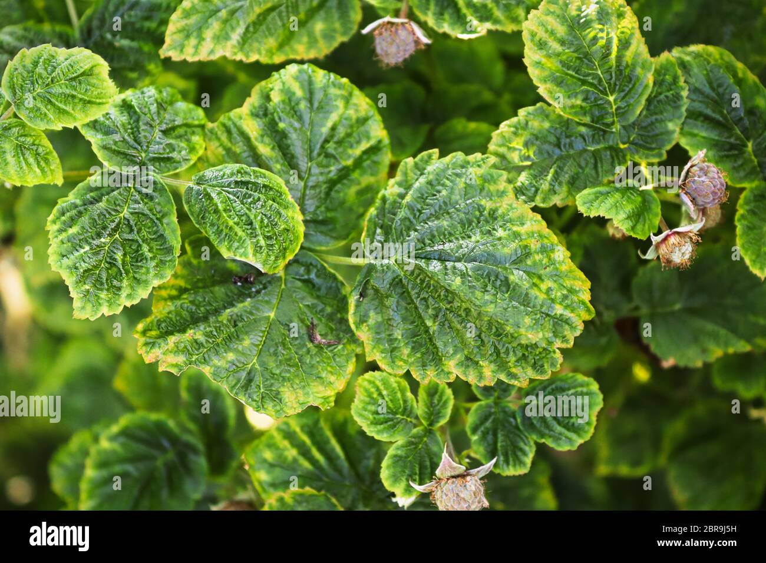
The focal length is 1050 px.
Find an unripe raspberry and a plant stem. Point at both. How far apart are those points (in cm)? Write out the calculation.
Unripe raspberry: pixel (396, 39), depth ≈ 32.9 cm
Plant stem: pixel (340, 260), depth ≈ 31.6 cm
Offset in the image plane ≈ 7.1 cm
Depth offset = 32.9 − 31.6 = 1.3 cm
Distance = √(offset in the image plane² + depth offset²) = √(7.1² + 1.3²) = 7.2 cm
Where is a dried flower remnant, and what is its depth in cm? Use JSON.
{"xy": [456, 486], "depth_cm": 29.7}
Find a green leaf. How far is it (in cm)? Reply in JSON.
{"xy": [465, 280], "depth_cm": 29.8}
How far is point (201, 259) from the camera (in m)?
0.315
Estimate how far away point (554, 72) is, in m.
0.303
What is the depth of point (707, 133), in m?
0.315
